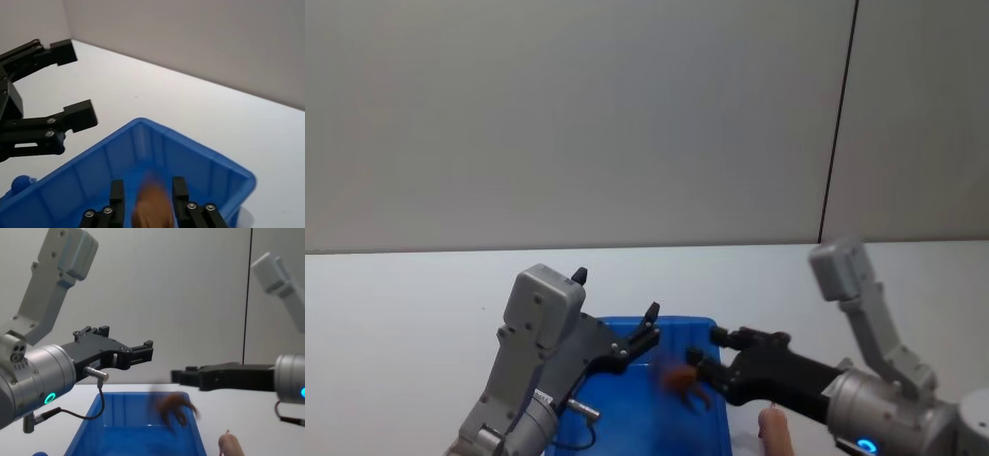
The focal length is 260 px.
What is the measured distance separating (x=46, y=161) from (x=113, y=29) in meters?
0.45

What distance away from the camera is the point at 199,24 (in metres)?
0.55

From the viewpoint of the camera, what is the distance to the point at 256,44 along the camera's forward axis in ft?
1.59

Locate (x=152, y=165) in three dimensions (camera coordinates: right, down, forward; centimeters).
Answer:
(-0.1, 7.6, 38.6)

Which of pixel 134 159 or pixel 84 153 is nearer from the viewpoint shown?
pixel 84 153

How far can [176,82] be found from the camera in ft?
1.94

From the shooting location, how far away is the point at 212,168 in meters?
0.30

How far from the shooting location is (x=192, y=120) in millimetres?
474

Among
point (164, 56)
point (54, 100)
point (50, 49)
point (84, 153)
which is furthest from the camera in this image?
point (164, 56)

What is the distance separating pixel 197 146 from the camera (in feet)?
1.04

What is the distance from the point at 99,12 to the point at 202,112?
45.3cm

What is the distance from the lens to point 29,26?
77.5cm

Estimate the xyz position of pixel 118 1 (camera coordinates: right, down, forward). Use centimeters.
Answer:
(-8.8, -28.9, 67.1)

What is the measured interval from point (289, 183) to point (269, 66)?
227mm

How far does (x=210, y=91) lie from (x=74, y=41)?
0.53 metres

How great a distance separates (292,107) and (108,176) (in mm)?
359

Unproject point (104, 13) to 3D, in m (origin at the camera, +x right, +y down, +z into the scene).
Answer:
(-0.133, -0.280, 0.731)

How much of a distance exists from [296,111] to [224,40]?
0.618 feet

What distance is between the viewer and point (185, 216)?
0.472 feet

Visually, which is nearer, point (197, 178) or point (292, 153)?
point (197, 178)

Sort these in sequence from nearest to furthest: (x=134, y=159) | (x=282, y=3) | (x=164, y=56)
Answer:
1. (x=134, y=159)
2. (x=282, y=3)
3. (x=164, y=56)

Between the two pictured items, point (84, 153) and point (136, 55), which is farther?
point (136, 55)

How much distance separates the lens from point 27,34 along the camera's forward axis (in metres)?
0.78
